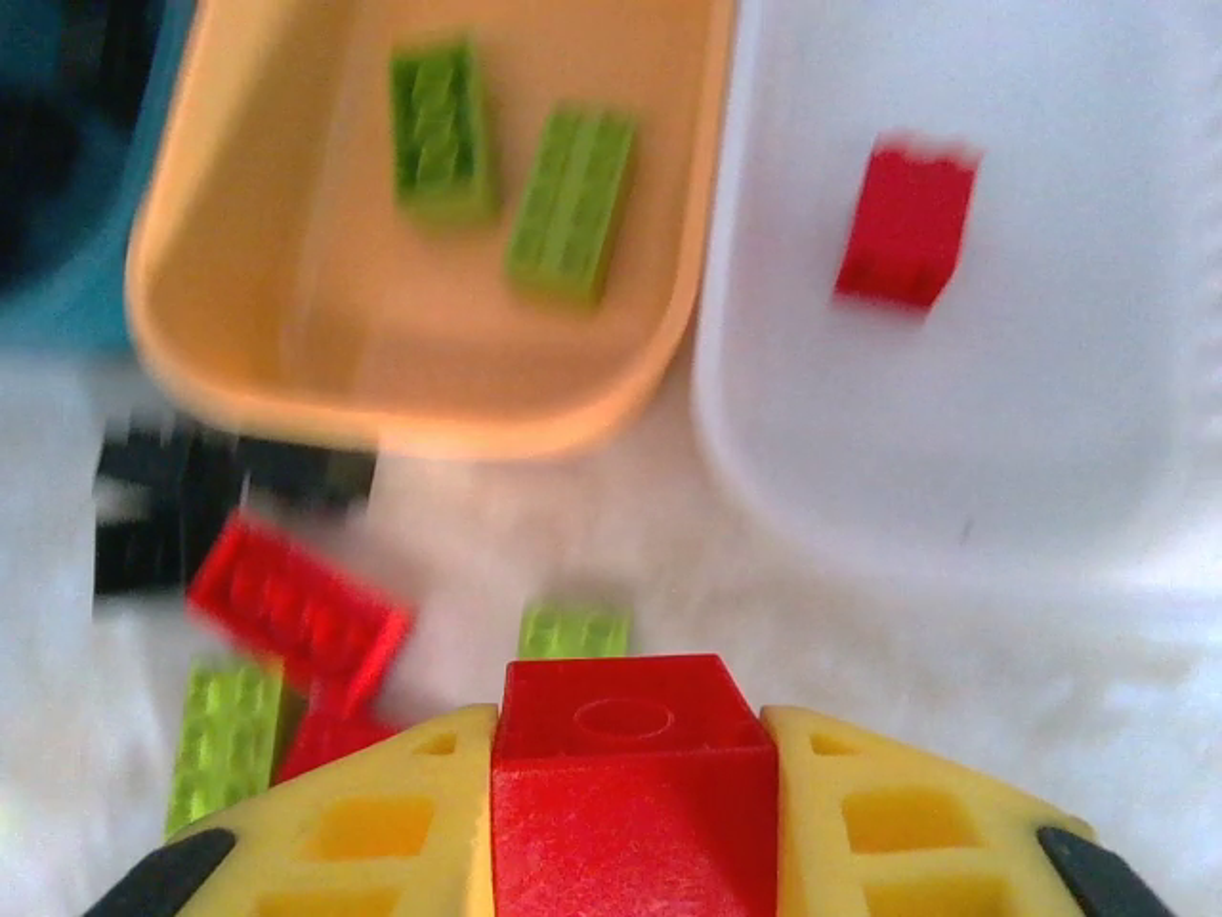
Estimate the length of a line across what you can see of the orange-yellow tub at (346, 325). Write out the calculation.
Real span ≈ 16.2 cm
Opposite edges: (138, 229), (705, 229)
Apparent span = 705 - 138 = 567 px
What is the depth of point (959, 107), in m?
0.261
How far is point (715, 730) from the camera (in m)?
0.082
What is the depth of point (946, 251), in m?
0.218
